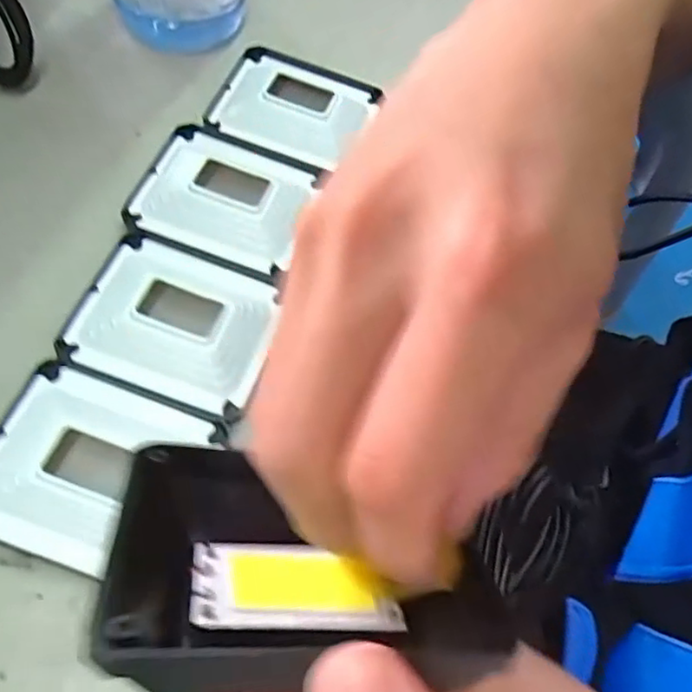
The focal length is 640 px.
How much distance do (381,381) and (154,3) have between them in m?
0.29

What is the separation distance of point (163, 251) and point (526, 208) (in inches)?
8.37

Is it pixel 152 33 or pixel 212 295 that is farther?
pixel 152 33

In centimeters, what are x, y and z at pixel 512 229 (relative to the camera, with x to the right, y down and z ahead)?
(2.7, -1.9, 10.3)

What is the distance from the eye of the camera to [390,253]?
0.11 metres

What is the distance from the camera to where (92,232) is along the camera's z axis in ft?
0.95

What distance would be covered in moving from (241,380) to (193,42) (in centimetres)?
20.1

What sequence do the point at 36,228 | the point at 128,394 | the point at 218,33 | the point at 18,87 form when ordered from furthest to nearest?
1. the point at 218,33
2. the point at 18,87
3. the point at 36,228
4. the point at 128,394

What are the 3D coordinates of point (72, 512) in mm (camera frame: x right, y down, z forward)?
(-95, 58, 224)

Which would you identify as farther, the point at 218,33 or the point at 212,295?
the point at 218,33

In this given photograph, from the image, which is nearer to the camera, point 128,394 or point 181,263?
point 128,394

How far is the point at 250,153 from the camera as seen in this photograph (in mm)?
320

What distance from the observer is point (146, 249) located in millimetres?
286

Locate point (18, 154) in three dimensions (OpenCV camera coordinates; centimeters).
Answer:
(-15.4, -9.0, 30.2)

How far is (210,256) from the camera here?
28.8 cm

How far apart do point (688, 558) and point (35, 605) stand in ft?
0.83

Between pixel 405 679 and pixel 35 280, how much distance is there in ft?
0.76

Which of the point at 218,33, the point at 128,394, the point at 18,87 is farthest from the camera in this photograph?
the point at 218,33

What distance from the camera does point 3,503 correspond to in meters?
0.23

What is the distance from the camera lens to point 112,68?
1.129 feet

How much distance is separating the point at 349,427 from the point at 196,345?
0.15 meters

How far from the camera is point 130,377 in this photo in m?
0.26

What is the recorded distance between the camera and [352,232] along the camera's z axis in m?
0.12
